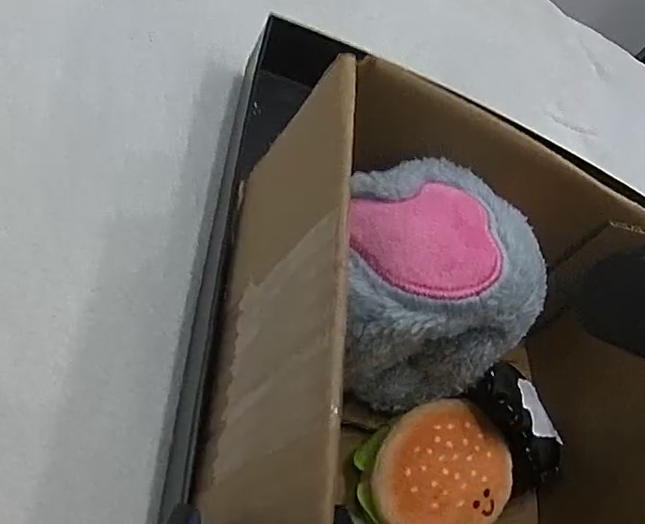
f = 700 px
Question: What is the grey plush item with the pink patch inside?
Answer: A cardboard box

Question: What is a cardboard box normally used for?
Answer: A cardboard box is normally used for storing or transporting items.

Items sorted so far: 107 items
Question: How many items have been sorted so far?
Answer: A total of 107 items have been sorted so far.

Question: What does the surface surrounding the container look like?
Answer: A plain, whitish surface

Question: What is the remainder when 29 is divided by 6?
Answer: The remainder is 5

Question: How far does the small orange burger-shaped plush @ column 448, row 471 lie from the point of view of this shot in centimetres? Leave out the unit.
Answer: 21.8

